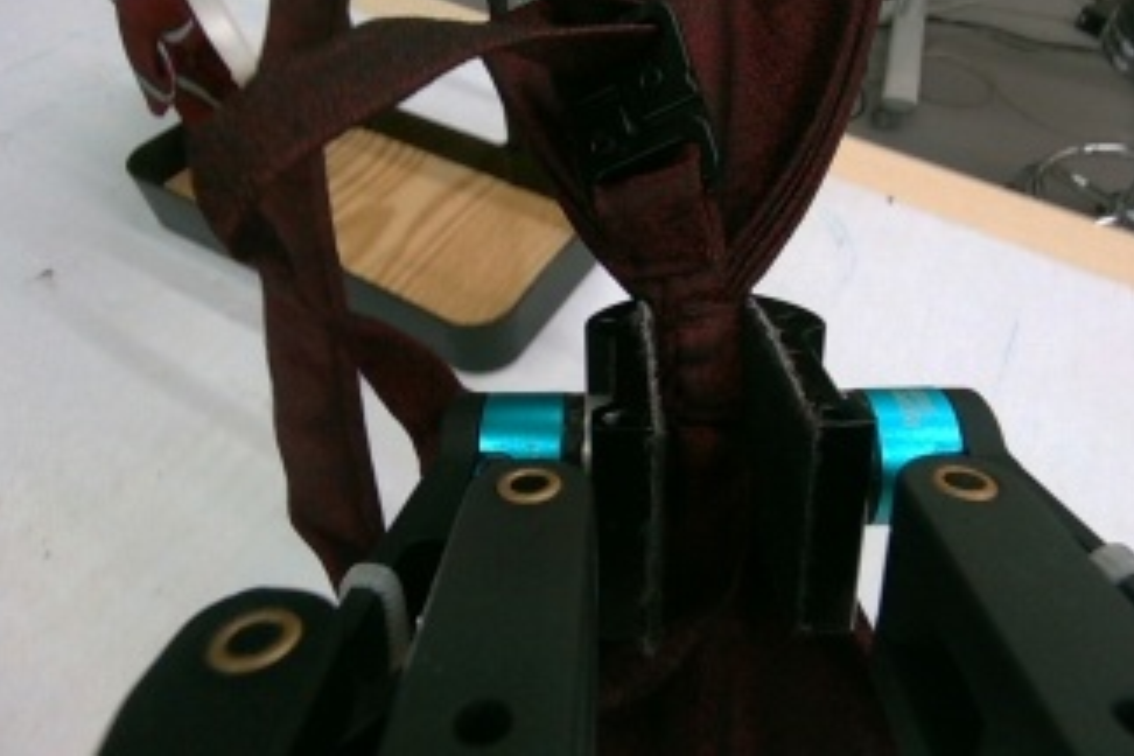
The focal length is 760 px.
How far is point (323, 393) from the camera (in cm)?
10.0
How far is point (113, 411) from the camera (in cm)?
27.9
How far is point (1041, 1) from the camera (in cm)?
194.9
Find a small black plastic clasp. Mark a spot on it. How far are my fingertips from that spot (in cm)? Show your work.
Where the fingertips would meet: pixel (679, 379), depth ≈ 11.2 cm
Small black plastic clasp: pixel (642, 117), depth ≈ 9.3 cm
Ahead = object depth − fingertip depth = 9.3 − 11.2 = -1.9 cm
Right of the fingertips ≈ -0.6 cm
Down from the fingertips ≈ -3.3 cm
Total distance = √(ahead² + right² + down²) = √((-1.9)² + (-0.6)² + (-3.3)²) = 3.9 cm
